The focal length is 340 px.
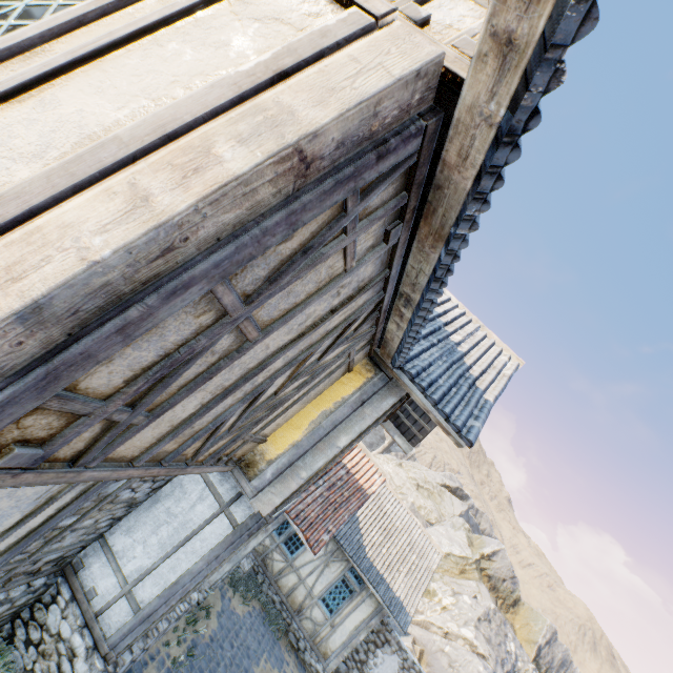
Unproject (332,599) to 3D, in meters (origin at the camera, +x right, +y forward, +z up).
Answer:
(-0.14, 12.93, -10.12)

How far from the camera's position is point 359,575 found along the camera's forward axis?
13.2 m

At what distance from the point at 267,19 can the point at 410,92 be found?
851 millimetres

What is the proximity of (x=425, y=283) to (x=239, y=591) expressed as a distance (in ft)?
42.1

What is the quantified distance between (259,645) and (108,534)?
8.15m

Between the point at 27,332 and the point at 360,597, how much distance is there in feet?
51.0

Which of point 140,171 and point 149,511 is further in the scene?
point 149,511

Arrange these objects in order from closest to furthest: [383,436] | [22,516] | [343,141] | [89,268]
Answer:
[89,268] → [343,141] → [22,516] → [383,436]

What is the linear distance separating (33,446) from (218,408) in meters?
1.41

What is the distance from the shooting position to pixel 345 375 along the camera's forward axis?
18.8 ft

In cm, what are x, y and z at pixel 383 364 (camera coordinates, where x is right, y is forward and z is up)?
(78, 561, -46)

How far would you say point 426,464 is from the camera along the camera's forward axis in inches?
2965

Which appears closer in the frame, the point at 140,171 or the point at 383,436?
the point at 140,171

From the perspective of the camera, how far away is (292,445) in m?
5.36

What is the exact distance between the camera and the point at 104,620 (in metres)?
5.09

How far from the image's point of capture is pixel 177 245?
1.42 m

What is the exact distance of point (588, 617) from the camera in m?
65.4

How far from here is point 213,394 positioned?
2740mm

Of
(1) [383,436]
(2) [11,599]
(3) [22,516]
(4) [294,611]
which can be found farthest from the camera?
(1) [383,436]

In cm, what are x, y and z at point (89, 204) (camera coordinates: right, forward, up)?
(-98, 134, 53)

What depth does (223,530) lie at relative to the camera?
18.0 ft

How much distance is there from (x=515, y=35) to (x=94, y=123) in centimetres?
180

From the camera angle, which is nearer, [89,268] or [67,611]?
[89,268]
